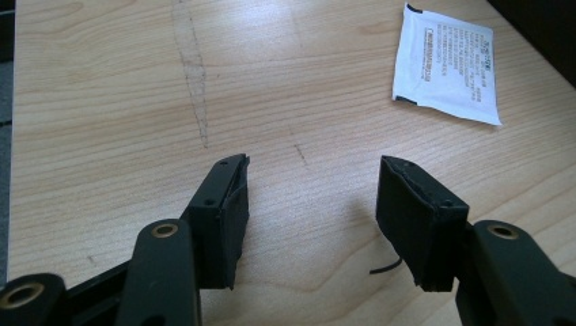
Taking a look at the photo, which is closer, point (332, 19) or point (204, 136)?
point (204, 136)

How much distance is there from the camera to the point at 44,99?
0.417ft

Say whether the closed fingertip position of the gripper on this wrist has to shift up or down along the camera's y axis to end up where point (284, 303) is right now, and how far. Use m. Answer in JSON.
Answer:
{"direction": "down", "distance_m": 0.041}

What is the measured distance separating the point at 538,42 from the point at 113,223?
0.730ft

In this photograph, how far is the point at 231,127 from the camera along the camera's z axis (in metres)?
0.128

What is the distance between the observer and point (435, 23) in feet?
0.540

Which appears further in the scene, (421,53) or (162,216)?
(421,53)

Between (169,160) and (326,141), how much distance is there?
0.217 ft

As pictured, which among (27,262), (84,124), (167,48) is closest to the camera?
(27,262)

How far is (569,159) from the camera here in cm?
13.3

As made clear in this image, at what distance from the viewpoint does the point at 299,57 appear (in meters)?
0.147

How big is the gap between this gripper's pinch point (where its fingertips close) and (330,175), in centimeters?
1.1

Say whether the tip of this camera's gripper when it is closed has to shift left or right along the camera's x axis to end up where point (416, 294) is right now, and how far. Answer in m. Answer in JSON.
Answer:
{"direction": "right", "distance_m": 0.036}

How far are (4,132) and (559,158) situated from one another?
241 mm

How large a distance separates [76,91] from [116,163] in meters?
0.043

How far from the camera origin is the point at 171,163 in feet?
0.390

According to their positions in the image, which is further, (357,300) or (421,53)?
(421,53)

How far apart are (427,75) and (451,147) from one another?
0.040m

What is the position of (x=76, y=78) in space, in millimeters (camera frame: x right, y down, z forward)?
(-96, -39, 133)

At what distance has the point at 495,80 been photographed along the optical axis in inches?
5.88

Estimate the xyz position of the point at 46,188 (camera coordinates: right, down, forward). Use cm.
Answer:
(-9.2, 0.9, 11.1)

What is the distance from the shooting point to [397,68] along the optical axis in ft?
0.482

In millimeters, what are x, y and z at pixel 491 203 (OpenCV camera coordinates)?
(84, 16, 121)

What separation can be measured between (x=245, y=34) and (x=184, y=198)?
90mm

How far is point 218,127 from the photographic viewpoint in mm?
127

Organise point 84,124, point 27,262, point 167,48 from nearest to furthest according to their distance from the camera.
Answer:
point 27,262
point 84,124
point 167,48

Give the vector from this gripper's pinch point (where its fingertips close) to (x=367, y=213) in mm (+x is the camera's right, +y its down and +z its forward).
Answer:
(22, 12, 2)
